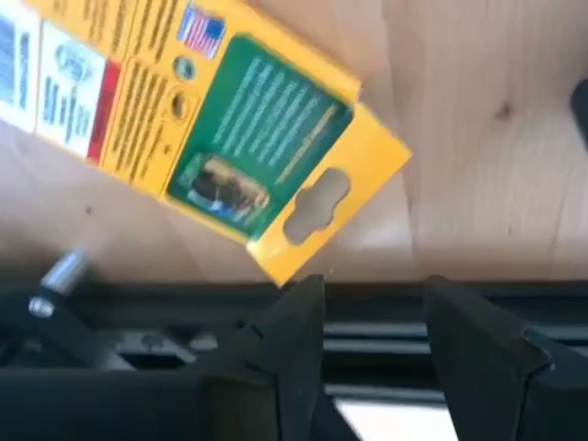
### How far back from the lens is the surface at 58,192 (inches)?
6.5 in.

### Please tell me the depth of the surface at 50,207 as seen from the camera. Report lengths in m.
0.173 m.

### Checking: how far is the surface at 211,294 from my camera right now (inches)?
7.2 in.

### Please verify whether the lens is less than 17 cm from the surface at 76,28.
Yep.

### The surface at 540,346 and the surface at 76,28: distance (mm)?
121 mm.

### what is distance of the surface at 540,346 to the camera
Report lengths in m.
0.062 m.

